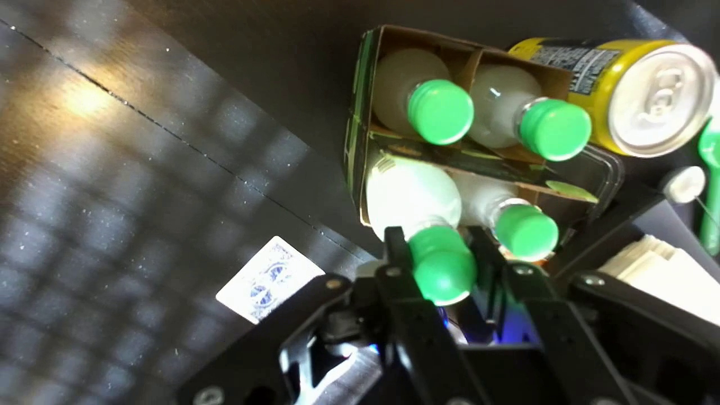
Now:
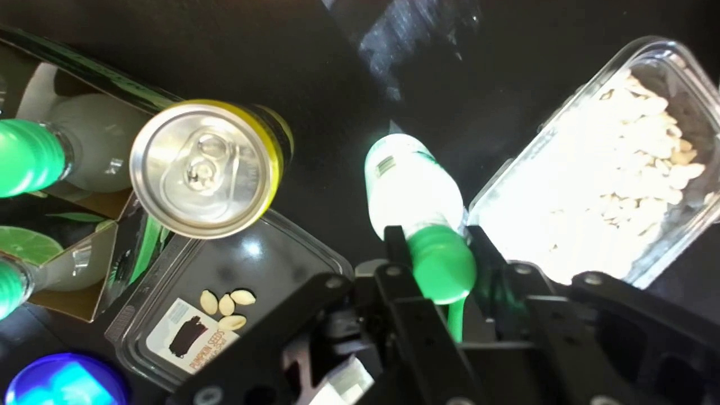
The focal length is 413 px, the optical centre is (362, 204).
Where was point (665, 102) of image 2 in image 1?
out of view
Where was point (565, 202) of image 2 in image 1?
out of view
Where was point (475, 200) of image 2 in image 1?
out of view
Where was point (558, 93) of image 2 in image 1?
out of view
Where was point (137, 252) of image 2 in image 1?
hidden
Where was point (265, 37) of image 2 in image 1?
out of view
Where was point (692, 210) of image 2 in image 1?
out of view
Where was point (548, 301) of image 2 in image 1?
on the gripper
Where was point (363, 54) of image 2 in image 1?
out of view
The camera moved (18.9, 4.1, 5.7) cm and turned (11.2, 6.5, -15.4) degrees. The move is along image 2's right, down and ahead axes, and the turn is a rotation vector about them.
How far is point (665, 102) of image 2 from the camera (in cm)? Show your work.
Match in image 1: out of view, so can't triangulate
Estimated depth ≈ 28.8 cm
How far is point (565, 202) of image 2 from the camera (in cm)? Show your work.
Match in image 1: out of view, so can't triangulate
Estimated depth ≈ 30.8 cm
